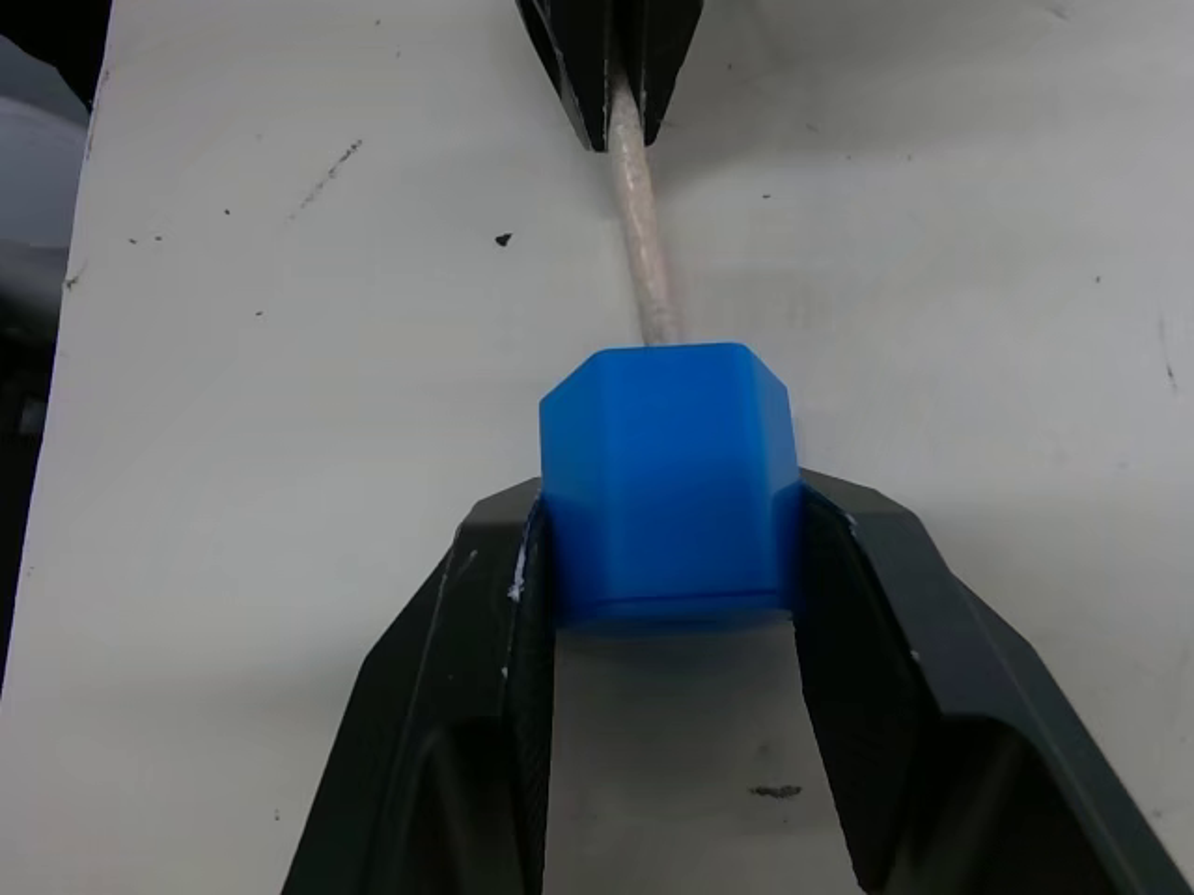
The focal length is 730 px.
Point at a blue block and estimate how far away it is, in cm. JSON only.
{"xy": [666, 483], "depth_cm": 7.8}
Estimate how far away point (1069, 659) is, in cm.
9.1
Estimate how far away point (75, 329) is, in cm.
11.5
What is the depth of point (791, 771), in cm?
8.2
